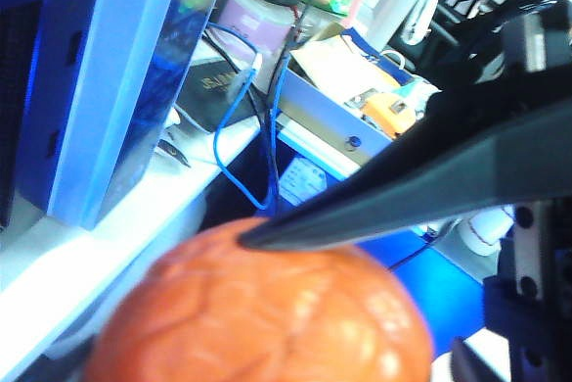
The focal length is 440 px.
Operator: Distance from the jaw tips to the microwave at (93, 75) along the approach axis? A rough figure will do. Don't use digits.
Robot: twenty centimetres
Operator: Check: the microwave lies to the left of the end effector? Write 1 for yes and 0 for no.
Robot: 1
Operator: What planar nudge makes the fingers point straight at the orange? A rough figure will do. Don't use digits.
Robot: left by zero centimetres; up by two centimetres
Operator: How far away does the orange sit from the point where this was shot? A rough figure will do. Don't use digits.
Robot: eight centimetres
